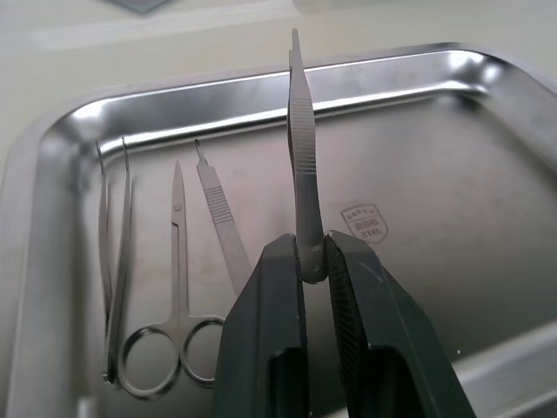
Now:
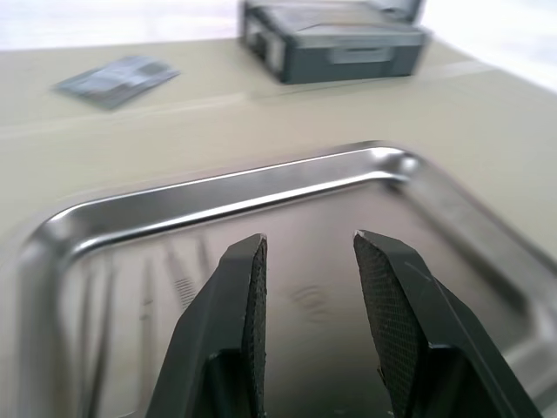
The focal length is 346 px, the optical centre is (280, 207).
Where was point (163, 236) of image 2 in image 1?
[194, 142]
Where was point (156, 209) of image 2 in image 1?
[187, 110]
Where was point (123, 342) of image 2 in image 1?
[147, 250]
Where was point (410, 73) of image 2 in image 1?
out of view
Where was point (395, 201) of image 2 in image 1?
[471, 118]
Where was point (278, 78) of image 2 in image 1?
out of view
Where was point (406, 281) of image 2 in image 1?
on the gripper
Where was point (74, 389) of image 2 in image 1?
[90, 291]
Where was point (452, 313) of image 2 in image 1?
on the gripper
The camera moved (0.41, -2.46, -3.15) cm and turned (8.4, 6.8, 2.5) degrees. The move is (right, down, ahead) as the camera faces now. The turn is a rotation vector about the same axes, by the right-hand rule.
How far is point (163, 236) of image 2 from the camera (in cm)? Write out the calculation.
In image 1: (194, 142)
Lens distortion: small
With the camera's turn undone = (194, 142) rotated by (-8.4, -6.8, -2.5) degrees = (149, 197)
Shift in y = 197 − 236 = -39 px
Pixels from centre = 197 − 207 = -10 px
Depth = (focal length × move down − pixels from centre × move ahead) ÷ shift = (346 × (-2.46) − (-10) × (-3.15)) ÷ (-39) = (-851.16 − 31.5) ÷ (-39) = -882.66 ÷ (-39) = 22.6 cm
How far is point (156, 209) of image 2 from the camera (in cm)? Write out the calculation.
In image 1: (187, 110)
Lens distortion: small
With the camera's turn undone = (187, 110) rotated by (-8.4, -6.8, -2.5) degrees = (142, 165)
Shift in y = 165 − 209 = -44 px
Pixels from centre = 165 − 207 = -42 px
Depth = (focal length × move down − pixels from centre × move ahead) ÷ shift = (346 × (-2.46) − (-42) × (-3.15)) ÷ (-44) = (-851.16 − 132.3) ÷ (-44) = -983.46 ÷ (-44) = 22.4 cm
